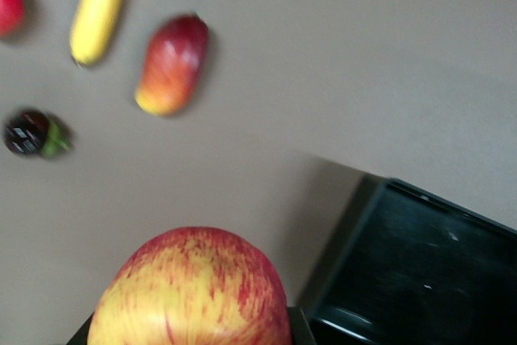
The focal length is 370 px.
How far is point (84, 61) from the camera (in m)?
0.45
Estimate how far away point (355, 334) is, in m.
0.54
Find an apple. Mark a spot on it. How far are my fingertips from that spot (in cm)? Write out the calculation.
Where the fingertips would meet: pixel (198, 333), depth ≈ 16.4 cm
Apple: pixel (190, 334), depth ≈ 10.5 cm
Forward = object depth - fingertip depth = 10.5 - 16.4 = -5.9 cm
Right of the fingertips ≈ 0.1 cm
Down from the fingertips ≈ -2.2 cm
Total distance = √(forward² + right² + down²) = √((-5.9)² + 0.1² + (-2.2)²) = 6.3 cm
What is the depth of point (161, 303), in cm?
10.7
